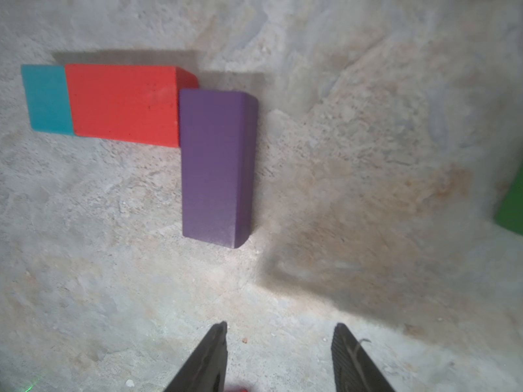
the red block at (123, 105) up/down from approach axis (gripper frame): 3.2 inches up
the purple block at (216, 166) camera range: 3.7 inches
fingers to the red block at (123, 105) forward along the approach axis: 1.7 inches
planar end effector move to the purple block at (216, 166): 1.1 inches left, then 2.4 inches up
